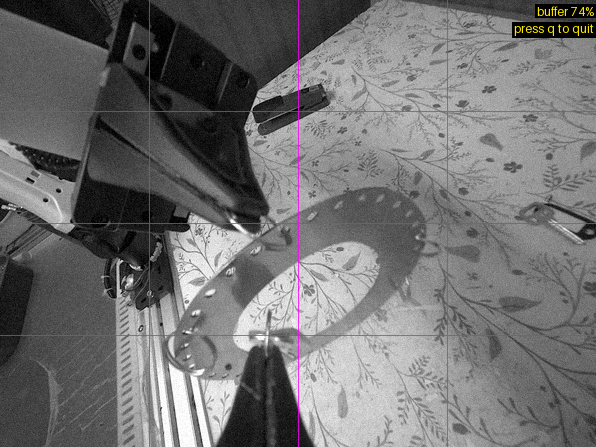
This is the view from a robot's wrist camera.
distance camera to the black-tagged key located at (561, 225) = 11.7in.
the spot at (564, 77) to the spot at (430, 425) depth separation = 5.5in.
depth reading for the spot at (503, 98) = 15.6in.
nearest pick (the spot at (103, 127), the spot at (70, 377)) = The spot at (103, 127).
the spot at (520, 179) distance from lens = 13.1in.
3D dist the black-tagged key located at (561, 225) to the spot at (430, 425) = 9.1in.
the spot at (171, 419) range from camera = 11.9in.
